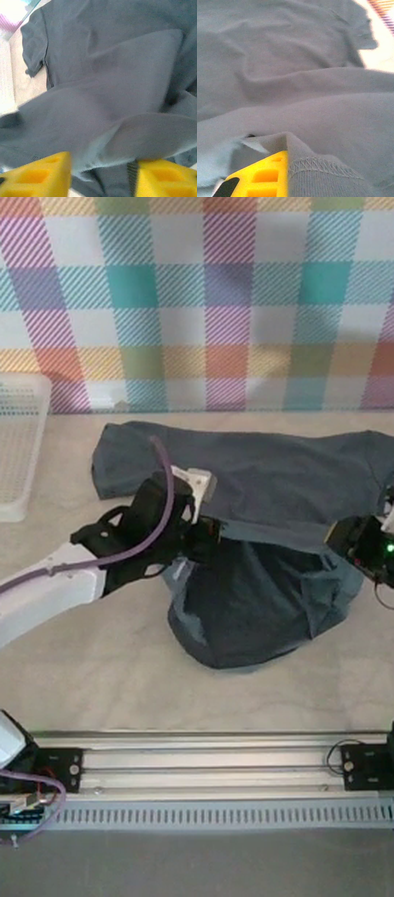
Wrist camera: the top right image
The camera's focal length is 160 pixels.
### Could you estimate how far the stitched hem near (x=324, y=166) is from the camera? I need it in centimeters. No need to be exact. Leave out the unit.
7

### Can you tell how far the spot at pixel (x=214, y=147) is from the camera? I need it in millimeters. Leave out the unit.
166

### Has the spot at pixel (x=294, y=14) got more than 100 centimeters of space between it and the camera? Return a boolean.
false

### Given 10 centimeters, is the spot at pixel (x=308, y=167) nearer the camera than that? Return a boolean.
true

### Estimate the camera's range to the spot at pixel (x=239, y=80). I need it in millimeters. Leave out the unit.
288

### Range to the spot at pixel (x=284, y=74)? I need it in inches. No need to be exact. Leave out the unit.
13

